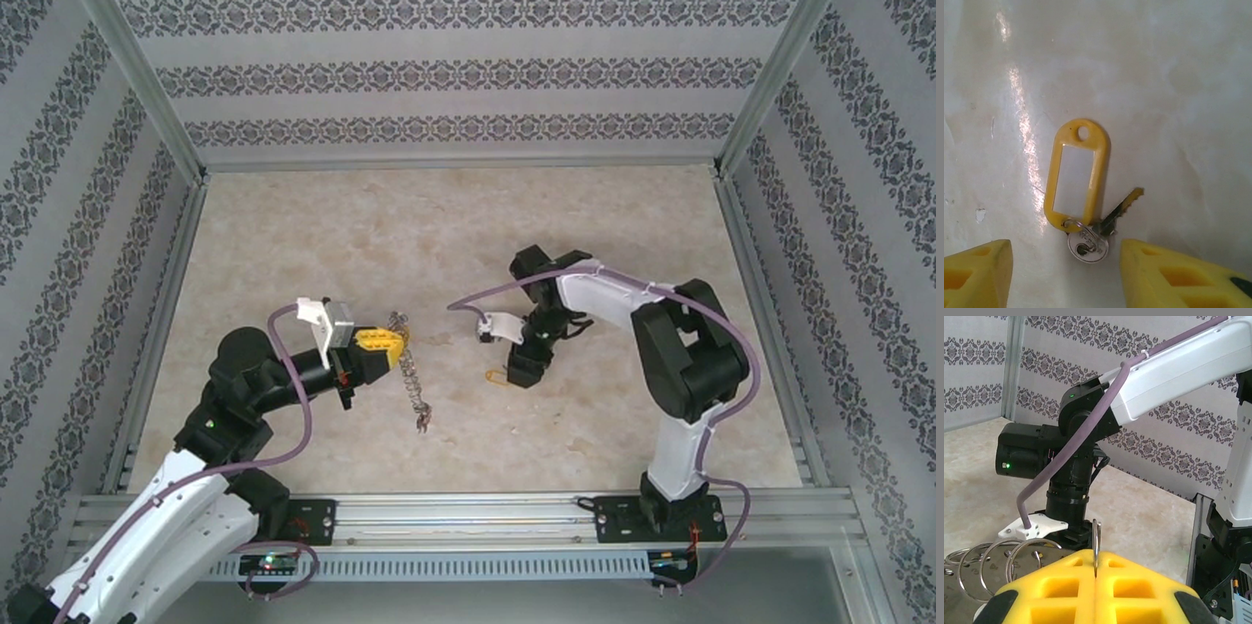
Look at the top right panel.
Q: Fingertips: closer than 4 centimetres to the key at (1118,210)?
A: yes
